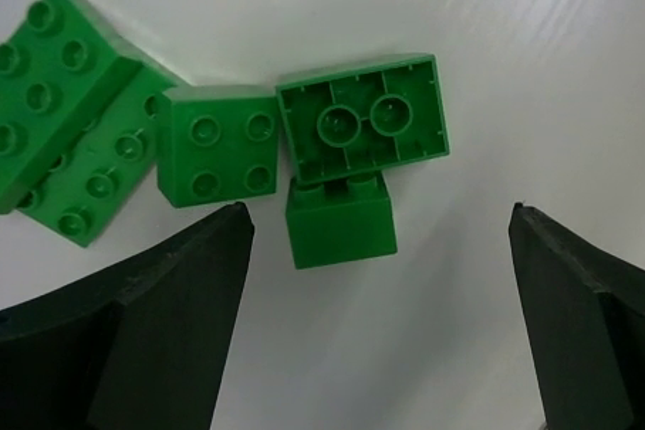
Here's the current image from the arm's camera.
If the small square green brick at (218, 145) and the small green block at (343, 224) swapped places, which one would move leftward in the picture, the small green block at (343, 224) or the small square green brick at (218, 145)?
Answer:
the small green block
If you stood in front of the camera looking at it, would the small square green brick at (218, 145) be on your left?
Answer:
no
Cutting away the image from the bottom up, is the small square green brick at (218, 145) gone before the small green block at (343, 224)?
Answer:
no
